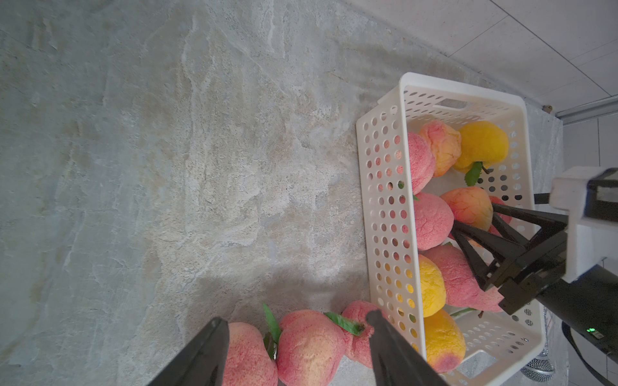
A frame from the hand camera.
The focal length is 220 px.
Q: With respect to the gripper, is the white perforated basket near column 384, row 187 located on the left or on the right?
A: right
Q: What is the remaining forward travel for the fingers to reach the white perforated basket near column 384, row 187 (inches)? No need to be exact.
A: 6
